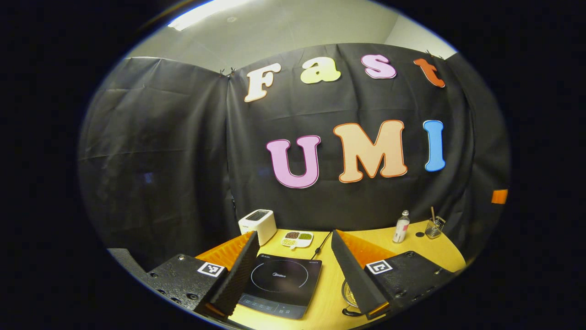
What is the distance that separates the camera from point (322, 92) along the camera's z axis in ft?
2.158

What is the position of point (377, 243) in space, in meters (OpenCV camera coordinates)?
(0.402, 0.417, 0.532)

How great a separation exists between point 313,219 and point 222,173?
0.677 metres

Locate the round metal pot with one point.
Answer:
(349, 293)

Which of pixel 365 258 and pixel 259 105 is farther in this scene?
pixel 259 105

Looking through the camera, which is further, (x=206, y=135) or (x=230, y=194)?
(x=230, y=194)

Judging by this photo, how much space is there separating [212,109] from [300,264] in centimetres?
110.0

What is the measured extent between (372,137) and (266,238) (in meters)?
0.771

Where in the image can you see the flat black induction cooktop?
[280,284]

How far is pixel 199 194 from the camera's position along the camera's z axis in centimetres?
73.3

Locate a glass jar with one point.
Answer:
(434,228)

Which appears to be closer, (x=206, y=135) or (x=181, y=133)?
(x=181, y=133)

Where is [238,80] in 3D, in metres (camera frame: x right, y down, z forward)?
(-0.423, -0.745, 0.864)

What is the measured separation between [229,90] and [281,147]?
0.706 meters

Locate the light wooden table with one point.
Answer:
[439, 250]

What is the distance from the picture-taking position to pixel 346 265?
0.088 metres

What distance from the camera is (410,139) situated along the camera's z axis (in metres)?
0.541

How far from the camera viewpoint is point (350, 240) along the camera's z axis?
0.390 ft

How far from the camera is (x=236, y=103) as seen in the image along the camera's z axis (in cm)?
88.3

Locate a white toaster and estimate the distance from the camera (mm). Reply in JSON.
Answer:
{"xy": [258, 224], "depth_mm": 632}

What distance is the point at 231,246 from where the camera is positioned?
0.107m

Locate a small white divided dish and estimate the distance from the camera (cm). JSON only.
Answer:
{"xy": [297, 238], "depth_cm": 68.8}

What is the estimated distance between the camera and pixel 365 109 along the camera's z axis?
591 millimetres
